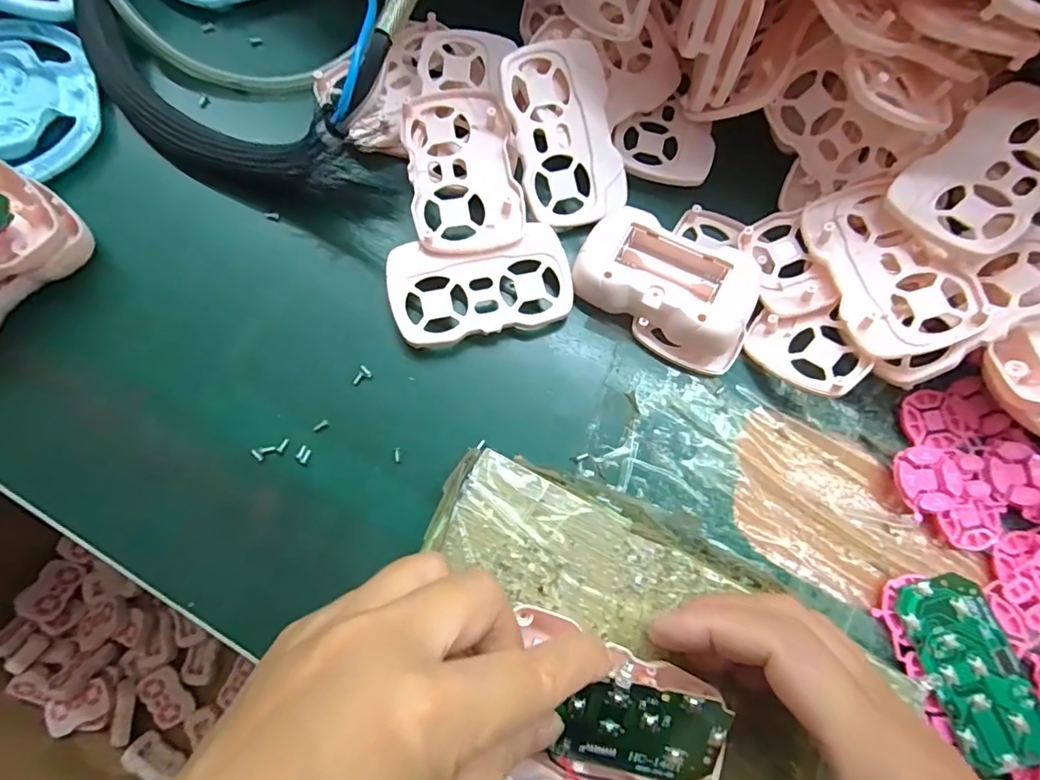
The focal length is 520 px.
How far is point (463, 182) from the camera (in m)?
0.262
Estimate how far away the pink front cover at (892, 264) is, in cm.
25.1
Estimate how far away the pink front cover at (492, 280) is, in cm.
26.2
